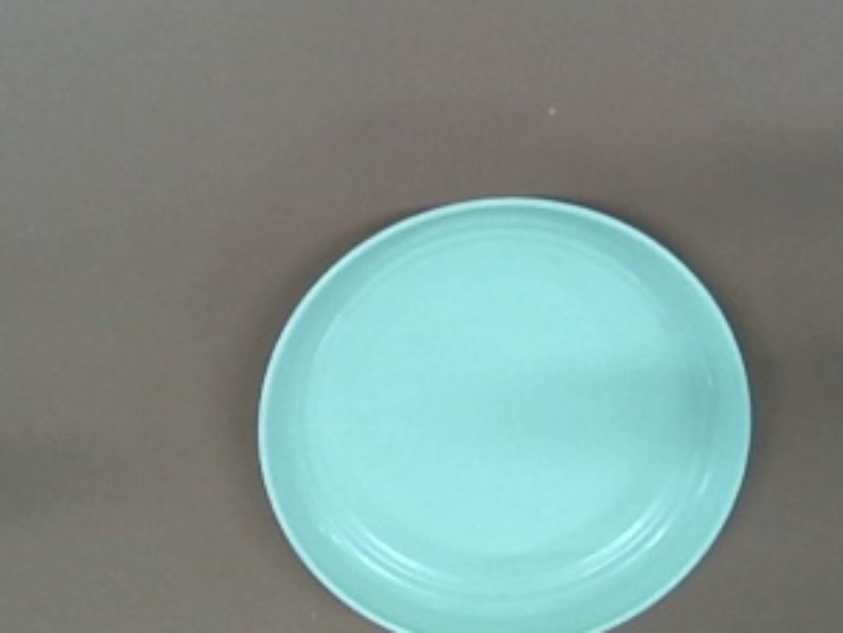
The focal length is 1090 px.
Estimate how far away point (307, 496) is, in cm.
45.7
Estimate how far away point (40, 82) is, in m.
0.419
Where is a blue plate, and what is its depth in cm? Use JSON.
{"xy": [504, 409], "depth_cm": 45.8}
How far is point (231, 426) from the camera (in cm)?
46.3
